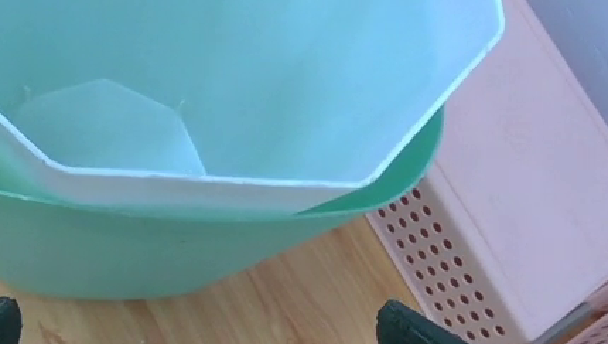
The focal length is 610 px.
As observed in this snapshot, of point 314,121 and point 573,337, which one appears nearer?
point 314,121

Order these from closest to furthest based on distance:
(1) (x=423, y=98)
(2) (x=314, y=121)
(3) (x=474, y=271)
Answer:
(1) (x=423, y=98)
(2) (x=314, y=121)
(3) (x=474, y=271)

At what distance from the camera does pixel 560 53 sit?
598mm

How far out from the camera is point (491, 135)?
496mm

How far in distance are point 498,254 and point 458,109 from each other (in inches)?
4.48

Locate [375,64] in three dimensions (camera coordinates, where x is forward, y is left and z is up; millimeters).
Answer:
(288, -31, 48)

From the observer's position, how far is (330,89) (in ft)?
1.057

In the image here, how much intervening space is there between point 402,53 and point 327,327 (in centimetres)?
26.9

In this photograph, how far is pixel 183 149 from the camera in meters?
0.474

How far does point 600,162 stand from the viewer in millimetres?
533

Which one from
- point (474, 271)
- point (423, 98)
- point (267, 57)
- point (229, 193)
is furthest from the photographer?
point (474, 271)

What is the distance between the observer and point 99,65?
44.5 cm

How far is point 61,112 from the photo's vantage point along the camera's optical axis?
44.6 centimetres

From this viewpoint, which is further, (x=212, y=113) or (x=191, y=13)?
(x=212, y=113)

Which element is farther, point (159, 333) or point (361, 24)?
point (159, 333)

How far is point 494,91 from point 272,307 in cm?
24.5

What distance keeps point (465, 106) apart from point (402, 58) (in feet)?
0.788

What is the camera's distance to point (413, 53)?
10.39 inches

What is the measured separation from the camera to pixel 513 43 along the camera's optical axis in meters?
0.539

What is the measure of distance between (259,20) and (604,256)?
1.079 ft

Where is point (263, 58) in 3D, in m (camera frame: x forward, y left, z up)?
(0.378, 0.026, 0.068)

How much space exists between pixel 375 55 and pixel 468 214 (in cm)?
21.1

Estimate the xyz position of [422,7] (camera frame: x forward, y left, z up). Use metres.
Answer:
(0.265, -0.047, 0.066)
